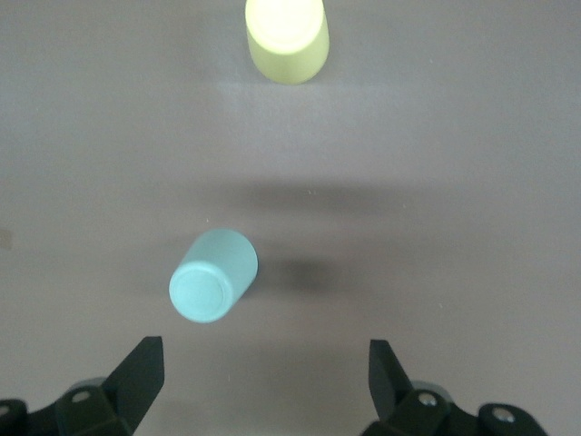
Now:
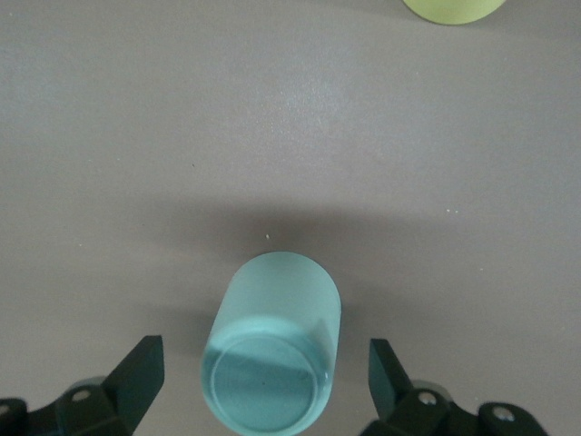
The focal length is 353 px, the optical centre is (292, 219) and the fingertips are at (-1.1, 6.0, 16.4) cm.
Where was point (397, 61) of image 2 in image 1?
[264, 108]
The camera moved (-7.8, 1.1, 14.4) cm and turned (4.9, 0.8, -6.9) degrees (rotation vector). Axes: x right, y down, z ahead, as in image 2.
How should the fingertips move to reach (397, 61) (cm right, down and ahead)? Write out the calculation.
Match in image 1: (264, 108)
Lens distortion: small
Corrected for the turn = (264, 108) rotated by (-4.9, -0.8, 6.9) degrees = (271, 137)
Disparity in x = 271 - 397 = -126 px
Pixels from centre = 271 - 292 = -21 px
Depth = (focal length * move right - pixels from centre * move ahead) / disparity = (353 * (-7.8) - (-21) * 14.4) / (-126) = (-2753.4 - (-302.4)) / (-126) = -2451 / (-126) = 19.5 cm
Right of the camera = (x - centre x) * depth / focal length = (397 - 292) * 19.5 / 353 = 5.8 cm
Down from the camera = (y - centre y) * depth / focal length = (61 - 219) * 19.5 / 353 = -8.7 cm
Offset = (right, down, depth) - fingertips = (5.8, -8.7, 19.5) - (-1.1, 6.0, 16.4) = (6.9, -14.7, 3.1) cm
Would closing now pinch that exact spot? no
